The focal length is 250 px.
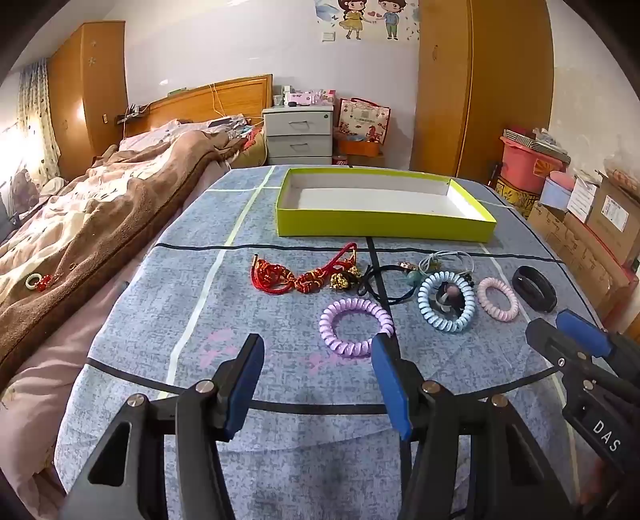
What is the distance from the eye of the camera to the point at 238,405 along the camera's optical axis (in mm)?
75

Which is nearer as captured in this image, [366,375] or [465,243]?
[366,375]

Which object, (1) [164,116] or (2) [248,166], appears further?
(1) [164,116]

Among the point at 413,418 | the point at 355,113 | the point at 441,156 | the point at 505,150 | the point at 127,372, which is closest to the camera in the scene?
the point at 413,418

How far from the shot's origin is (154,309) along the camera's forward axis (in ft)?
0.609

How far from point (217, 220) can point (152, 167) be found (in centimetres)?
91.9

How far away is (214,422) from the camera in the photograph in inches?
2.44

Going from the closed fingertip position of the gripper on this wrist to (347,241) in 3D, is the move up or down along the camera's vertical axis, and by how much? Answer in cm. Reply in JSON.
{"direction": "up", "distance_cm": 7.1}

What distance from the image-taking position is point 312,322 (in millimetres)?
184

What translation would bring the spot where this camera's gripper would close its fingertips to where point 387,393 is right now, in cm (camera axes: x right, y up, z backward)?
(2.9, -1.3, 4.2)

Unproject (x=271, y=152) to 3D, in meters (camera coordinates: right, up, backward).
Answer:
(-0.265, 0.721, -1.302)

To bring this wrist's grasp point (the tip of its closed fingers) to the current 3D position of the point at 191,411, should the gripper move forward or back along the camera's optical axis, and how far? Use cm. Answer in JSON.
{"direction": "back", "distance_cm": 6.9}

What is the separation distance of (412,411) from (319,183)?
35.9cm

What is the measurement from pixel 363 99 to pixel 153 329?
6.124 feet

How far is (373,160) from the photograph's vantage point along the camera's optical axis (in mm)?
1531

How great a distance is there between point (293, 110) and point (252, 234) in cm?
121.1

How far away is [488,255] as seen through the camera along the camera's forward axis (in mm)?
248

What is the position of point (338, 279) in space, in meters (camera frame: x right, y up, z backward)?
(0.018, -0.003, -0.205)

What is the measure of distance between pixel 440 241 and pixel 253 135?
4.539 ft

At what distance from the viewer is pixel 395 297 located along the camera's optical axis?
0.200 m

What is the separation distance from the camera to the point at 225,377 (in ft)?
0.267

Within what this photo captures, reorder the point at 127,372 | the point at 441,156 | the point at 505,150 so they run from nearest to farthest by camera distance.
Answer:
the point at 127,372 < the point at 505,150 < the point at 441,156

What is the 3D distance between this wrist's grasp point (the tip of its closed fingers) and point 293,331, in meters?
0.051

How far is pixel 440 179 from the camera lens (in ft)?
1.175

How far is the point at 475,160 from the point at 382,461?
125.8cm

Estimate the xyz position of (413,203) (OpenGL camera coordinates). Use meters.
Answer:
(0.145, 0.109, -0.339)
